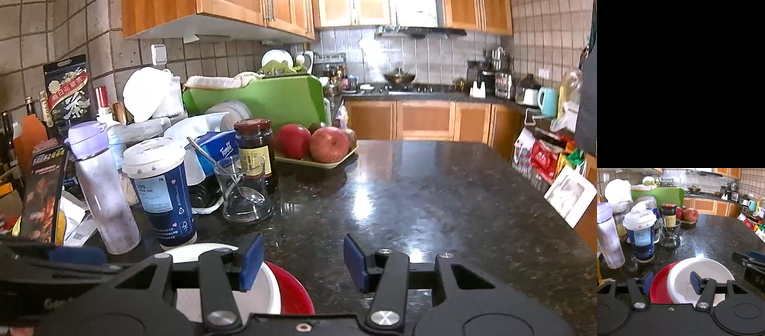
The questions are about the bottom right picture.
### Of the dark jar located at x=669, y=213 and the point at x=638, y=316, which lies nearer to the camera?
The point at x=638, y=316, it seems.

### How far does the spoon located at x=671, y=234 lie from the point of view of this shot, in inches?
About 15.4 inches.

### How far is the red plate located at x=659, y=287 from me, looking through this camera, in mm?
About 240 millimetres.

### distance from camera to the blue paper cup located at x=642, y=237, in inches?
I'd say 10.2 inches.

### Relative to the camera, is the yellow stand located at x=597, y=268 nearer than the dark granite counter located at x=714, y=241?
yes

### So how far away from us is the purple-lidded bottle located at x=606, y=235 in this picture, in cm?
22.4 centimetres, roughly.

